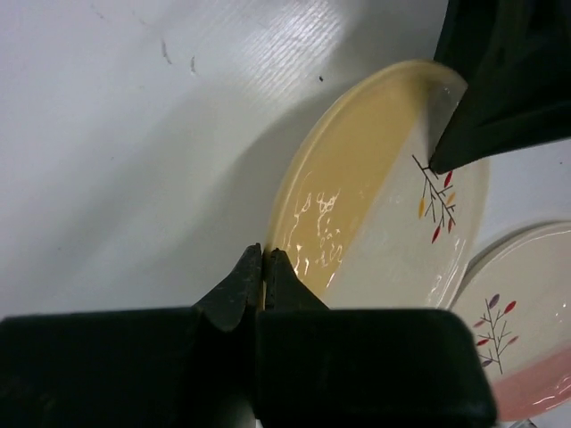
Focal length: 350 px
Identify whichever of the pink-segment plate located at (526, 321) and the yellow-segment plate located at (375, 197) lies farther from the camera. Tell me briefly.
The pink-segment plate.
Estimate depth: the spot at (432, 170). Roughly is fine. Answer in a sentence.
The spot at (432, 170) sits about 221 mm away.
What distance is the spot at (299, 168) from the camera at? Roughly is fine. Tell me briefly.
Depth: 160 mm.
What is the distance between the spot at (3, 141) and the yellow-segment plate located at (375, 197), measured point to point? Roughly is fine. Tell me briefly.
Best guess: 220 mm.
